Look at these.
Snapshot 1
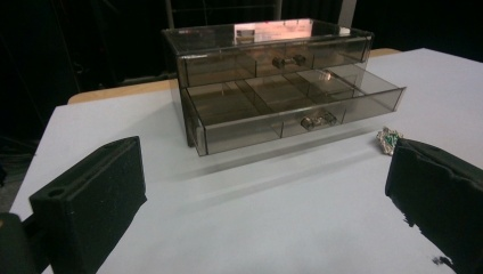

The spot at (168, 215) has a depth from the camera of 208 mm.
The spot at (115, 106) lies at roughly 375 mm from the camera.
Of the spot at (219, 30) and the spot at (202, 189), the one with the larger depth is the spot at (219, 30).
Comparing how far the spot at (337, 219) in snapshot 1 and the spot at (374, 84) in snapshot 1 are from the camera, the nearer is the spot at (337, 219) in snapshot 1.
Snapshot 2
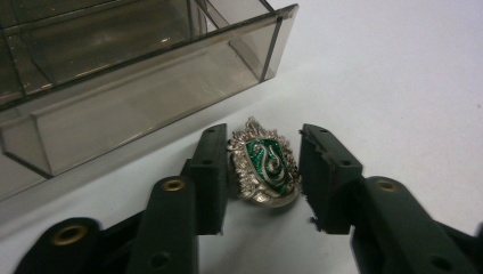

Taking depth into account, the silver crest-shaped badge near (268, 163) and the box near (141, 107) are 53 mm apart.
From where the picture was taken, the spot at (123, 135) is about 73 mm away.
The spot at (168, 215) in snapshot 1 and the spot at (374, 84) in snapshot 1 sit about 269 mm from each other.
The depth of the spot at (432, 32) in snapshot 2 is 176 mm.
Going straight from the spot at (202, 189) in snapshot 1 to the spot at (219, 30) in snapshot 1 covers 223 mm.
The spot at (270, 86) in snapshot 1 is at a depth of 279 mm.
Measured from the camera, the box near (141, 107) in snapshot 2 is 67 mm away.
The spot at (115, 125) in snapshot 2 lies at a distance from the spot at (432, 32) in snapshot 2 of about 215 mm.
